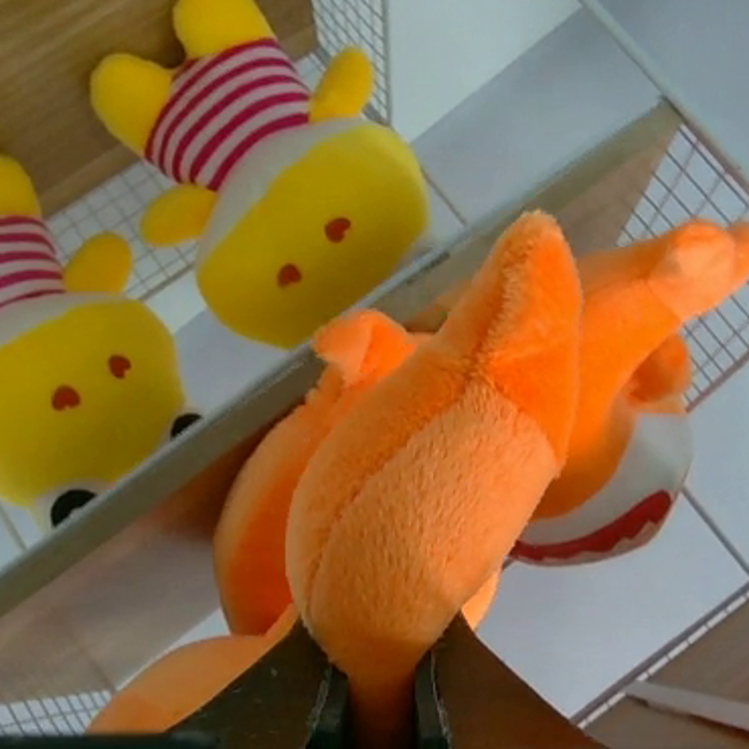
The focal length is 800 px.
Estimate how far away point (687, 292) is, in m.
0.216
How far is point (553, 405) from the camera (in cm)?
11.4
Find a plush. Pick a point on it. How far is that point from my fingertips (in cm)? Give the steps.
Where the fingertips would meet: pixel (386, 588), depth: about 14.9 cm
Plush: pixel (300, 199), depth: about 34.2 cm
Ahead = object depth - fingertip depth = 34.2 - 14.9 = 19.3 cm
Right of the fingertips: about -4.2 cm
Down from the fingertips: about -14.2 cm
Total distance = sqrt(ahead^2 + right^2 + down^2) = sqrt(19.3^2 + (-4.2)^2 + (-14.2)^2) = 24.3 cm
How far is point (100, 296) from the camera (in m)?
0.366
